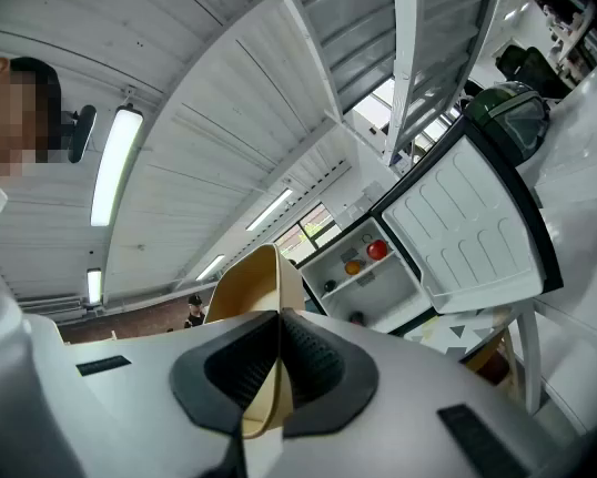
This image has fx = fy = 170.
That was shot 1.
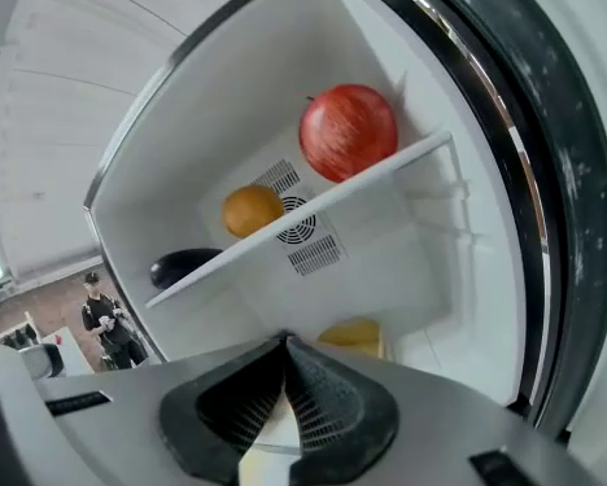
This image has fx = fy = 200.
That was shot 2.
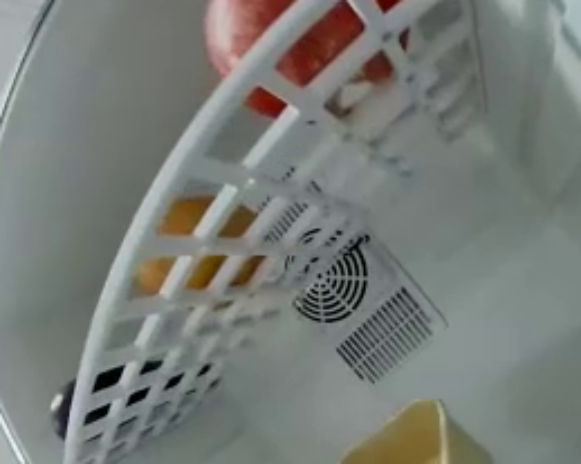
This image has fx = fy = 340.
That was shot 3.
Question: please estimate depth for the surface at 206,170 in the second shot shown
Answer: about 0.28 meters

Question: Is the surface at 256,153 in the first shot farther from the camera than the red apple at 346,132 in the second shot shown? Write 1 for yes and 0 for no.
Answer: 1

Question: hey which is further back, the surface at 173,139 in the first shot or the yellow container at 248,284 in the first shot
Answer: the surface at 173,139 in the first shot

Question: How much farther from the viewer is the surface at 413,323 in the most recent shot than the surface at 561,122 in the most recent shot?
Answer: about 0.14 meters

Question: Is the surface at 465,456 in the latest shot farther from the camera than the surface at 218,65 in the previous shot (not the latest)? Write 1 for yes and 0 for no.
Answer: 0

